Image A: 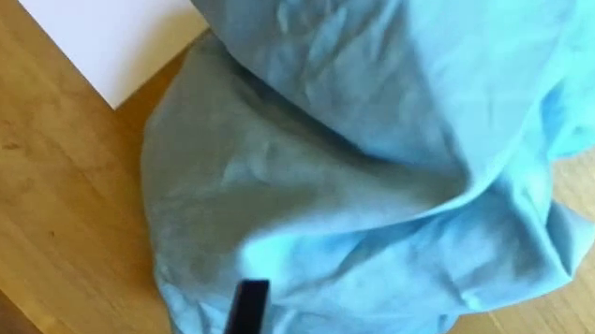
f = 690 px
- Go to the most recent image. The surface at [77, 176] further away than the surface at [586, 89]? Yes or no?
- Yes.
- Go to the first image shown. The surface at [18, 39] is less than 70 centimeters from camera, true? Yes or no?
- Yes.
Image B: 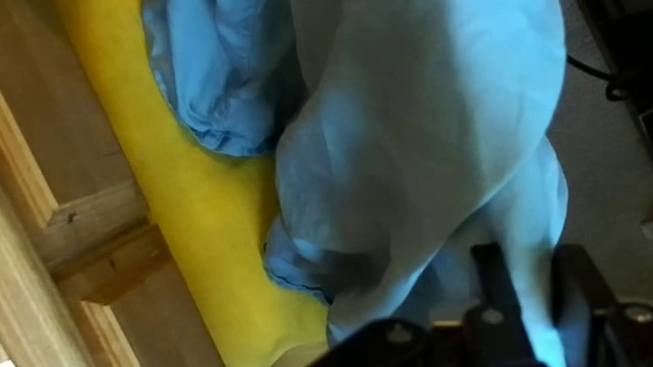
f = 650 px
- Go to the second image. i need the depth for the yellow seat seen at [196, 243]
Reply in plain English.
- Estimated at 47.4 centimeters.
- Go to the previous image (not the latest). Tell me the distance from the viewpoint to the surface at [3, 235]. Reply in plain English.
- The depth is 53.2 centimeters.
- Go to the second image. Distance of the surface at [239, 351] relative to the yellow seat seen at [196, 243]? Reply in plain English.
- ~8.8 centimeters
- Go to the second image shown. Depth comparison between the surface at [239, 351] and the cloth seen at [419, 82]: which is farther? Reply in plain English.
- The more distant is the surface at [239, 351].
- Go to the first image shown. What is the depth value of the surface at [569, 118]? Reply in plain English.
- It's 27.9 centimeters away.
